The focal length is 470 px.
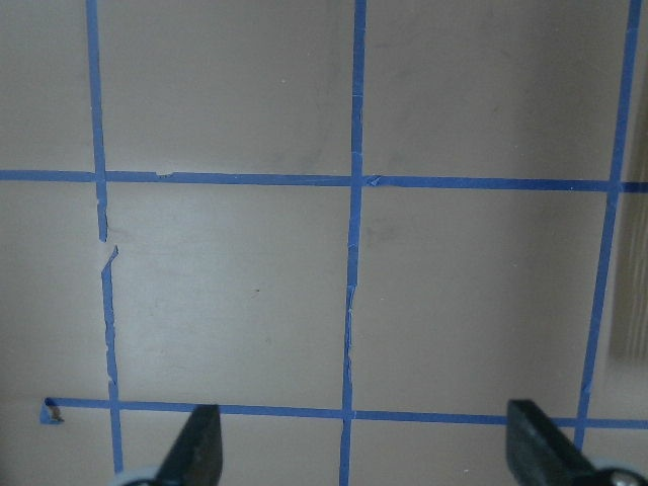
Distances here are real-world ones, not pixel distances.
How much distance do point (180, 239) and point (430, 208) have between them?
242 mm

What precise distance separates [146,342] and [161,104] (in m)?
0.236

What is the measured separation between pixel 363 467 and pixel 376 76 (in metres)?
0.394

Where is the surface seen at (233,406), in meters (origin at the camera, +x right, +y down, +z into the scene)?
(-0.097, 0.170, 0.491)

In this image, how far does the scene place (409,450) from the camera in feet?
1.614

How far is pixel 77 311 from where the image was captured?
47.8 centimetres

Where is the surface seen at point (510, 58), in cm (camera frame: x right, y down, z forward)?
(16.3, -16.3, 41.5)

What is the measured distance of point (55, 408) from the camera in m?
0.500

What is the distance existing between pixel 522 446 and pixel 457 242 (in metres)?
0.327

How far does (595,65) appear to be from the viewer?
413 millimetres

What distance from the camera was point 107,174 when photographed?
0.450 m

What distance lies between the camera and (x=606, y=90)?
0.417 metres

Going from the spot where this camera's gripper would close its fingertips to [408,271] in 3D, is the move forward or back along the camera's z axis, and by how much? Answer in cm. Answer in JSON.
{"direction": "forward", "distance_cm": 29.5}

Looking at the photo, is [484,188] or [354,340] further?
[354,340]

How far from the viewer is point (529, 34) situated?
0.410 metres

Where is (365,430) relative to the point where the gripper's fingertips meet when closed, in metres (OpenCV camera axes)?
(0.029, 0.138, 0.330)

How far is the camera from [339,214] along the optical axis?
44.8cm

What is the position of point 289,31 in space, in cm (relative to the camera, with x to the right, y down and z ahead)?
(-3.3, -18.8, 41.8)

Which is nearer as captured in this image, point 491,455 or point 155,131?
point 155,131

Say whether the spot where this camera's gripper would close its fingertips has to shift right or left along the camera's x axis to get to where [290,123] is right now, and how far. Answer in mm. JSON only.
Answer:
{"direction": "left", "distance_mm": 45}

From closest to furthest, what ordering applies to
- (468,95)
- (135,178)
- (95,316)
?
(468,95)
(135,178)
(95,316)

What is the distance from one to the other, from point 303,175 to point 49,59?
257mm

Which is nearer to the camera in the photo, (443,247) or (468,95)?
(468,95)

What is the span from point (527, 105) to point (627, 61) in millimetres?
93

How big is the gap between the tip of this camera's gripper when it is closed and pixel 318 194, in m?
0.303

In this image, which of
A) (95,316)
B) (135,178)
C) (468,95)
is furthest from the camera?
(95,316)

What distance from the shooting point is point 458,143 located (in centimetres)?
43.1
